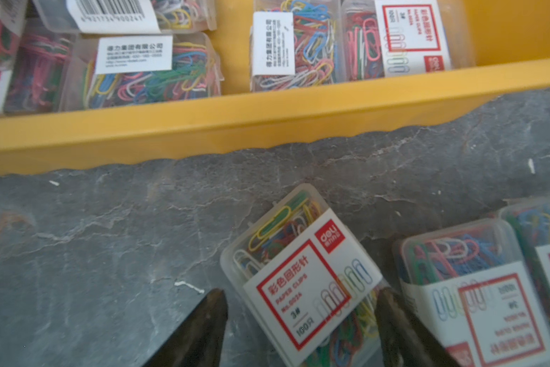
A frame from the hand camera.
Check the wrist cam and decide if the hand goes up or down to aim at the storage box near <540, 42>.
A) up B) down
=> A)
Does reaching the storage box near <540, 42> mean moving the hand left or right?
A) right B) left
=> A)
Distance of the storage box near <540, 42> from the lens?
A) 10.5 cm B) 20.9 cm
=> A)
